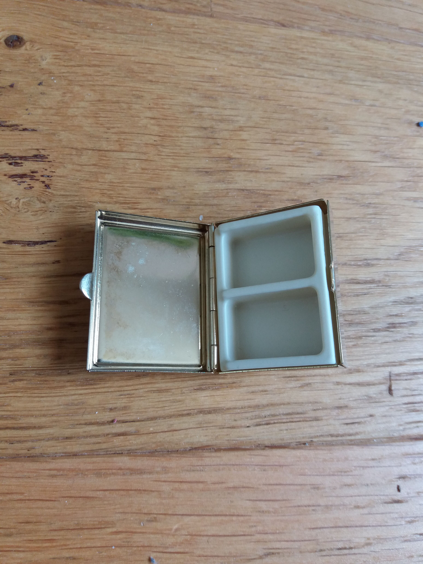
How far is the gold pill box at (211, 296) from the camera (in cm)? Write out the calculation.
Edge pixels: (82, 293), (336, 280)
Physical span ≈ 7.9 cm
Span in pixels = √((336 - 82)² + (293 - 280)²) = 254 px
Focal length ≈ 460 px
Depth = focal length · physical span / span in pixels = 460 · 7.9 / 254 = 14.3 cm
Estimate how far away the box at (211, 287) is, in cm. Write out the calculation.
Edge pixels: (79, 289), (335, 277)
Physical span ≈ 8.0 cm
Span in pixels = √((335 - 79)² + (289 - 277)²) = 256 px
Depth = focal length · physical span / span in pixels = 460 · 8.0 / 256 = 14.4 cm
